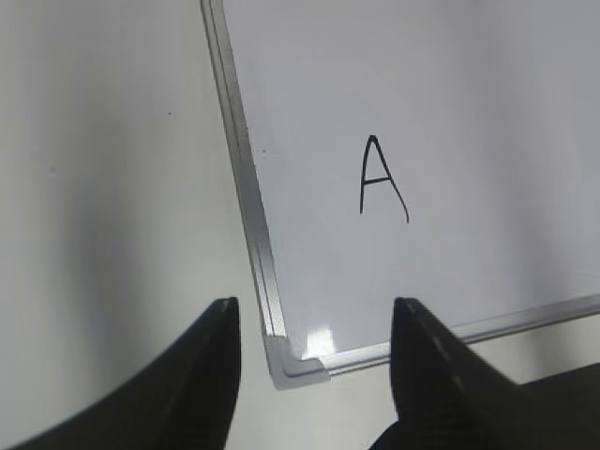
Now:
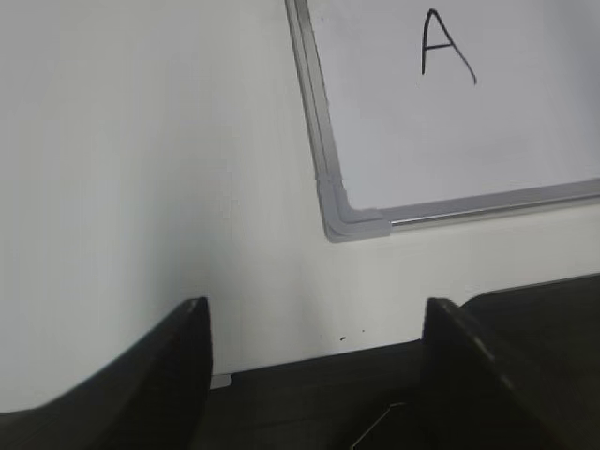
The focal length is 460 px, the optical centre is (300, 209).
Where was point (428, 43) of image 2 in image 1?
[367, 176]
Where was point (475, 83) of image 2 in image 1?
[408, 222]
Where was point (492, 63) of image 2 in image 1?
[425, 199]
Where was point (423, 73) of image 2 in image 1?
[361, 212]
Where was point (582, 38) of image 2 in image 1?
[508, 169]
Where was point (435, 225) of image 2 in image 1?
[369, 368]
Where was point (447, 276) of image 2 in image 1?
[377, 414]
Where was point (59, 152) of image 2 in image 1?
out of view
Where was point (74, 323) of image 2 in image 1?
out of view
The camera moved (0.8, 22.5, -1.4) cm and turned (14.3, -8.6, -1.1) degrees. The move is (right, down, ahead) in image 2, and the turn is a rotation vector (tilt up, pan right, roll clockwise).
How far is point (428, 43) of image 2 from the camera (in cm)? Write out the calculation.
In image 1: (367, 176)
Lens distortion: small
With the camera's turn undone = (367, 176) rotated by (-14.3, 8.6, 1.1) degrees = (441, 295)
Parallax in y = 295 − 43 = 252 px
Pixels from centre = 295 − 209 = 86 px
Depth = (focal length × move down − pixels from centre × move ahead) ÷ parallax = (460 × 22.5 − 86 × (-1.4)) ÷ 252 = (10350 − (-120.4)) ÷ 252 = 10470.4 ÷ 252 = 41.5 cm
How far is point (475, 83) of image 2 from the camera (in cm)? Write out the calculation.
In image 1: (408, 222)
Lens distortion: small
With the camera's turn undone = (408, 222) rotated by (-14.3, 8.6, 1.1) degrees = (489, 347)
Parallax in y = 347 − 83 = 264 px
Pixels from centre = 347 − 209 = 138 px
Depth = (focal length × move down − pixels from centre × move ahead) ÷ parallax = (460 × 22.5 − 138 × (-1.4)) ÷ 264 = (10350 − (-193.2)) ÷ 264 = 10543.2 ÷ 264 = 39.9 cm
